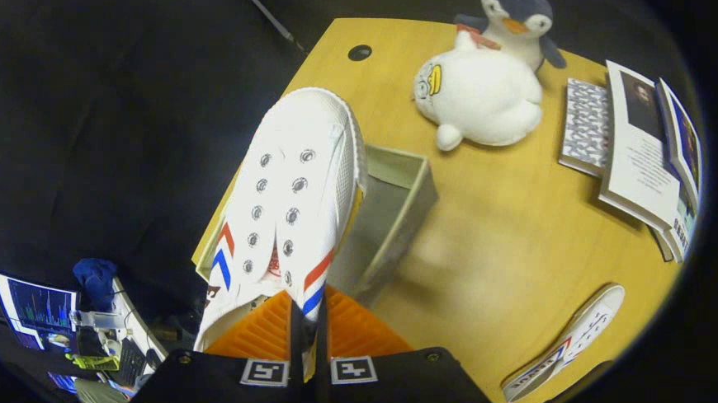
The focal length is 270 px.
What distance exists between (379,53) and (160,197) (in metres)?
0.86

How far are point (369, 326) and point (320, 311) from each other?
0.02m

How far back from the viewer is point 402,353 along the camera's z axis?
7.5 cm

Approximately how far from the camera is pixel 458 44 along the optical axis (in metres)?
0.32

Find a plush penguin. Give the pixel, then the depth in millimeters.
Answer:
(487, 88), 289 millimeters

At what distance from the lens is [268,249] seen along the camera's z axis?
0.13 meters

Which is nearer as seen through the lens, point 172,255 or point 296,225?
point 296,225

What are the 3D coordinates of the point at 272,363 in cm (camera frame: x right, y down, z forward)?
(-2.4, 6.0, 6.8)

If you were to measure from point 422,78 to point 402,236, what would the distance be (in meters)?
0.27

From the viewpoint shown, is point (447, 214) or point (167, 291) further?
point (167, 291)

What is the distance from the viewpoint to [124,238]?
69.8cm

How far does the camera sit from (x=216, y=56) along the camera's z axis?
2.205 ft

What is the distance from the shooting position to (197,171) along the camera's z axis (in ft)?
2.74

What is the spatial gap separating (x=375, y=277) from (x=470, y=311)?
18.6 centimetres

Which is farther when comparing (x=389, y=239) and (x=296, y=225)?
(x=389, y=239)

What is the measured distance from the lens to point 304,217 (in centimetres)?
12.7

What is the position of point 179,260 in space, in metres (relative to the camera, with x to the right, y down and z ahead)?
(-0.747, 0.313, 0.947)

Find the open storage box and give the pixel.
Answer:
[396, 208]

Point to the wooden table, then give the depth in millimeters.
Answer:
(499, 253), 340 millimeters

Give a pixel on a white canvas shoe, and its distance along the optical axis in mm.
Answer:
[293, 203], 132 mm

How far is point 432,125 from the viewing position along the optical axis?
429 mm
